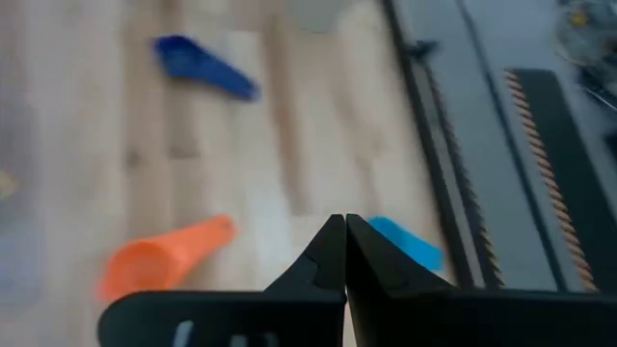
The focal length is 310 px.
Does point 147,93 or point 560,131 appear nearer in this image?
point 147,93

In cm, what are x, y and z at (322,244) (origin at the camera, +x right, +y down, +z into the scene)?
(0.2, 1.8, 8.1)

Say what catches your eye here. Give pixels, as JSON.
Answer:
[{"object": "light blue cup", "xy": [405, 242]}]

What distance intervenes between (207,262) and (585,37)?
2706mm

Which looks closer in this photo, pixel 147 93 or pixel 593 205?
pixel 147 93

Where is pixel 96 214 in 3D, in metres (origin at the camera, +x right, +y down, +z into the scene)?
(-0.225, 0.040, 0.322)

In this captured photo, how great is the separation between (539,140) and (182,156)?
2003 mm

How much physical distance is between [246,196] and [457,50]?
5.901ft

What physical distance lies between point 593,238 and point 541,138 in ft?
1.953

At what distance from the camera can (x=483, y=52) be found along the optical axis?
5.987 ft

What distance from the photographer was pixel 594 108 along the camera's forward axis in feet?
6.596

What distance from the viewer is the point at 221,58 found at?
42.1cm

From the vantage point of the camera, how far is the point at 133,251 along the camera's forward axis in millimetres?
301

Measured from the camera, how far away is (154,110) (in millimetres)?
373

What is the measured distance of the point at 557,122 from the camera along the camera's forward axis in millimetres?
1852

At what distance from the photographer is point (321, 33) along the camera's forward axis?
492 mm

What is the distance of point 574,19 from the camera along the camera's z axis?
2.031 m
